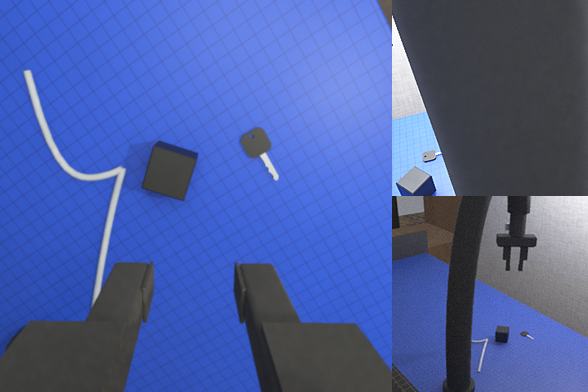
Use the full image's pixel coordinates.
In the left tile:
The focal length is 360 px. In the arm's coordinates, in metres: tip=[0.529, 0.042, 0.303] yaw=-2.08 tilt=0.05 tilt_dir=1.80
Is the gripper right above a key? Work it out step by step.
Key: at (258, 147)
Going straight down, the gripper lands at: (204, 155)
Error right in the picture: about 0.052 m
Error up in the picture: about 0.011 m
Picture right, in the arm's axes = (cos(yaw), sin(yaw)) = (cos(-2.08), sin(-2.08)) = (-0.487, -0.873)
Picture up, in the arm's axes = (-sin(yaw), cos(yaw)) = (0.873, -0.487)
Move = error right * picture right + error up * picture up = 0.052 * (-0.487, -0.873) + 0.011 * (0.873, -0.487) = (-0.016, -0.051) m
New position = tip + move = (0.529, 0.042) + (-0.016, -0.051) = (0.513, -0.009) m
Distance to move = sqrt((-0.016)^2 + (-0.051)^2) = 0.053 m
Lined up (within 0.02 m)? 0.053 >= 0.02, so no
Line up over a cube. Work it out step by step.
Cube: at (170, 170)
Going straight down, the gripper lands at: (204, 155)
Error right in the picture: about -0.031 m
Error up in the picture: about -0.007 m
Picture right, in the arm's axes = (cos(yaw), sin(yaw)) = (cos(-2.08), sin(-2.08)) = (-0.487, -0.873)
Picture up, in the arm's axes = (-sin(yaw), cos(yaw)) = (0.873, -0.487)
Move = error right * picture right + error up * picture up = -0.031 * (-0.487, -0.873) + (-0.007) * (0.873, -0.487) = (0.009, 0.030) m
New position = tip + move = (0.529, 0.042) + (0.009, 0.030) = (0.538, 0.072) m
Distance to move = sqrt(0.009^2 + 0.030^2) = 0.031 m
Lined up before the move (within 0.02 m)? 0.031 >= 0.02, so no
